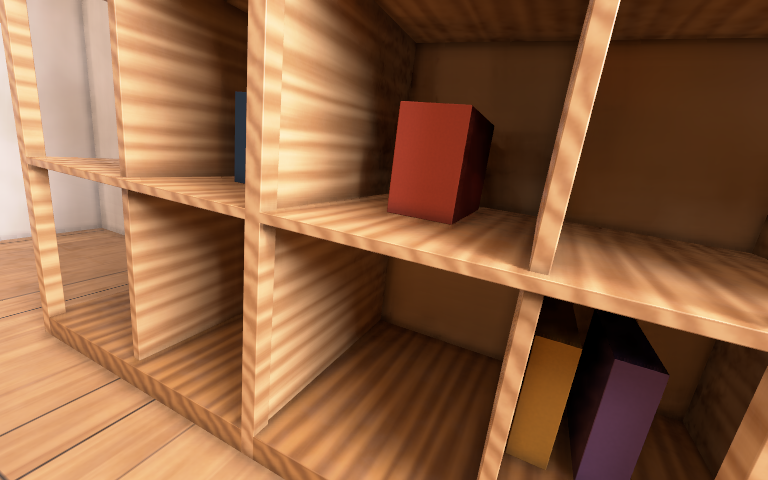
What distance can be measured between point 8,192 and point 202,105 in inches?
62.41

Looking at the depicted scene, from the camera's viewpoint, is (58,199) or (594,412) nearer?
(594,412)

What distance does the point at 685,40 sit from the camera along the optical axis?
0.743 meters

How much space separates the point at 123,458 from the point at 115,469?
0.078 ft

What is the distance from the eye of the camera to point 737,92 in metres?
0.723

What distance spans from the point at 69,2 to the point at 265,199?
6.934 ft

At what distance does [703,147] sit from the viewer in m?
0.762

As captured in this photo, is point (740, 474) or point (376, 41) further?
point (376, 41)

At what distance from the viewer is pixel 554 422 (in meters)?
0.656

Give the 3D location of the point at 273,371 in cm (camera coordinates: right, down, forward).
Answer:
(-22.9, 27.3, 70.0)

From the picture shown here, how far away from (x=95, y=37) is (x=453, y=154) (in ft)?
7.070

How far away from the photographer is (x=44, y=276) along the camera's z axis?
0.956m

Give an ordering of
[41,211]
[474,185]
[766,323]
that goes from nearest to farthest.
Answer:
[766,323] < [474,185] < [41,211]

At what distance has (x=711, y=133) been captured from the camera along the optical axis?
0.752 m

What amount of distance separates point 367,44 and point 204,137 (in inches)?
18.95

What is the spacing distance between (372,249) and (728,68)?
2.885 ft

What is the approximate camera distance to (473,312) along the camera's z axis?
106.0cm

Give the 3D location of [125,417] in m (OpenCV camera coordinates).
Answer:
(-0.579, 0.398, 0.755)

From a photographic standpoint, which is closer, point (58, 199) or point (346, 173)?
point (346, 173)

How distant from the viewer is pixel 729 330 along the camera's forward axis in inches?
12.98

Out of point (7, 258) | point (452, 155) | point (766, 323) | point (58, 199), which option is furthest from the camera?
point (58, 199)

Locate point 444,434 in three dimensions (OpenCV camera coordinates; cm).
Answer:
(13.3, 42.8, 74.1)

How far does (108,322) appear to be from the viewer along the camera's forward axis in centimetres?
99.6
